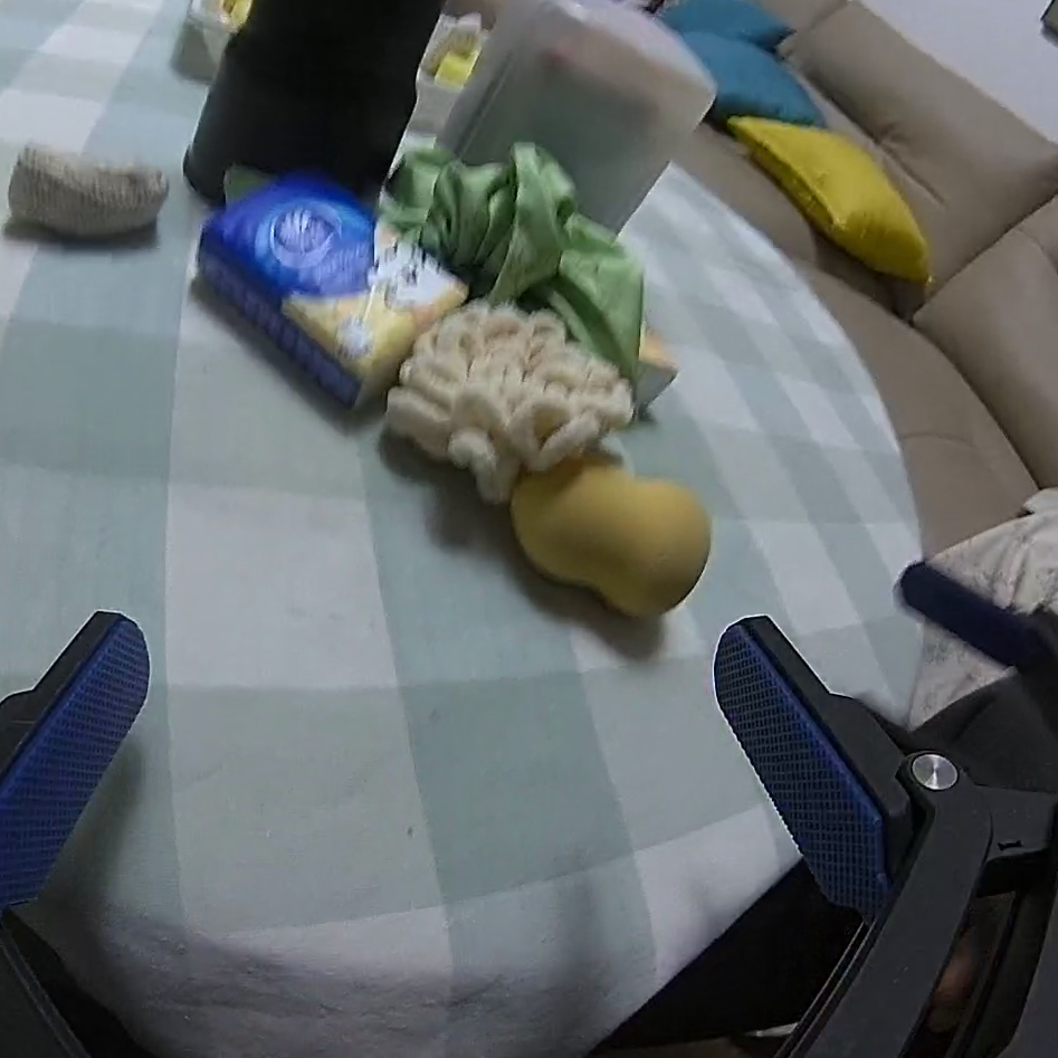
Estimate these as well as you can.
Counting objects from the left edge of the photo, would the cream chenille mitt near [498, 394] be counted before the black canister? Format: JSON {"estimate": "no"}
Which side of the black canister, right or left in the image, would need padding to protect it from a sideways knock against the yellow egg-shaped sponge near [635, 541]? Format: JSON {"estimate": "right"}
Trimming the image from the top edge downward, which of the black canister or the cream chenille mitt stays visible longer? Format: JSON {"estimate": "the cream chenille mitt"}
